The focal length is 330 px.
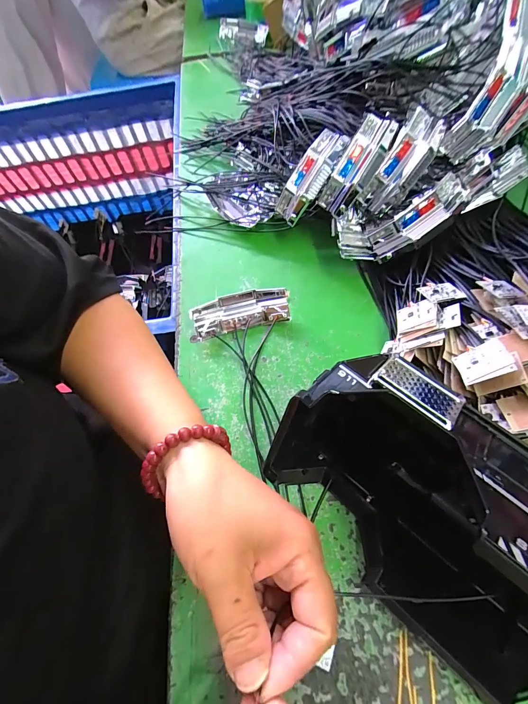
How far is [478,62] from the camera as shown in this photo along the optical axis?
0.307 m

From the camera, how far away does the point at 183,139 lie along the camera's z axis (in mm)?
526

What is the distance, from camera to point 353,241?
1.110ft

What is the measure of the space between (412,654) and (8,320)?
330mm

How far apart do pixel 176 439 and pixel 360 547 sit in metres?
0.164

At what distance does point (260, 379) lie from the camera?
31.6 centimetres

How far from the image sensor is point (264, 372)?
12.58 inches

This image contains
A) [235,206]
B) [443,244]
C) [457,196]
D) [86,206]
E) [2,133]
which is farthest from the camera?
[86,206]

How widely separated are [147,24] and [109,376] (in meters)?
1.415

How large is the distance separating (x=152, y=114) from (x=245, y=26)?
10.07 inches

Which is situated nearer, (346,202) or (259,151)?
(346,202)

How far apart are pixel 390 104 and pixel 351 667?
1.632 ft

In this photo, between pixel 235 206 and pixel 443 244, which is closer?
pixel 443 244

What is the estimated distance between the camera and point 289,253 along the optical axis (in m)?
0.388

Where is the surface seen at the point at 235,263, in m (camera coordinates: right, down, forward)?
(-0.034, -0.104, 0.385)

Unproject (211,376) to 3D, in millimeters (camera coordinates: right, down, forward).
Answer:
(-51, 24, 320)

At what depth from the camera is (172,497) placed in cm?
17.0

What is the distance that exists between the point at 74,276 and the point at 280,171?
27.0 cm

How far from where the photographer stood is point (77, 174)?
2.718 ft

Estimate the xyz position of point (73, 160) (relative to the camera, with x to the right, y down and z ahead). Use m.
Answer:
(-0.463, -0.465, 0.801)

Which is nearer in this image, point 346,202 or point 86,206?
point 346,202

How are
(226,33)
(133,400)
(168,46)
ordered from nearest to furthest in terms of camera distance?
(133,400) < (226,33) < (168,46)

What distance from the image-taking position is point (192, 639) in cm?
22.6
